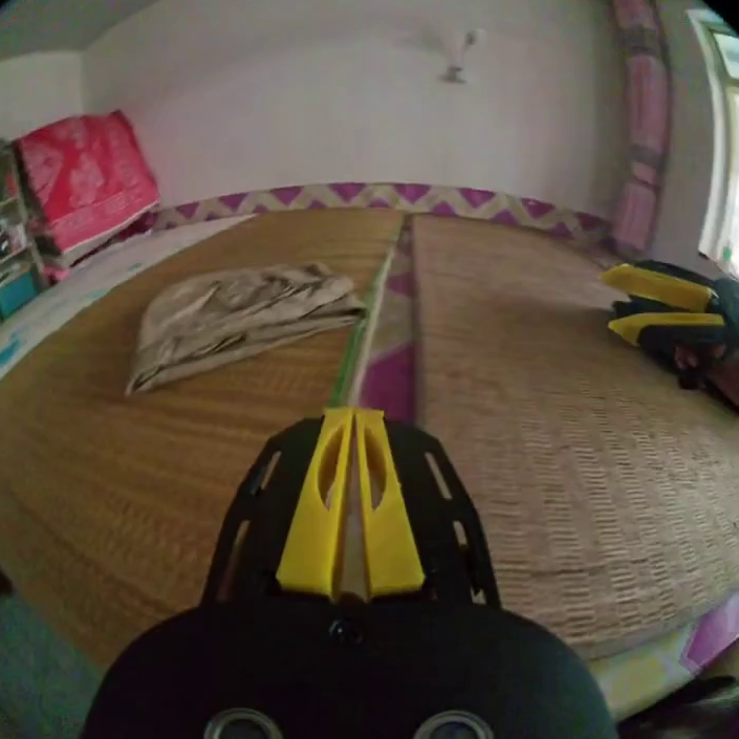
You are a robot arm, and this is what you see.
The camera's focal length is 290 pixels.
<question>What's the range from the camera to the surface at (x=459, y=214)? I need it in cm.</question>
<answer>About 179.3cm.</answer>
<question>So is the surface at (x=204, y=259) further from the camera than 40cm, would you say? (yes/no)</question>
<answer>Yes.</answer>
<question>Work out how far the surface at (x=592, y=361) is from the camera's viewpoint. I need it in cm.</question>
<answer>About 48.9cm.</answer>
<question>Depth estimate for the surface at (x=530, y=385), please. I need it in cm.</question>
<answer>About 42.7cm.</answer>
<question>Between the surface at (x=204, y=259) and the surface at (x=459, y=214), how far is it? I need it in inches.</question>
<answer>About 62.9in.</answer>
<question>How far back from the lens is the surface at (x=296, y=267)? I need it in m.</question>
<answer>About 0.717m.</answer>
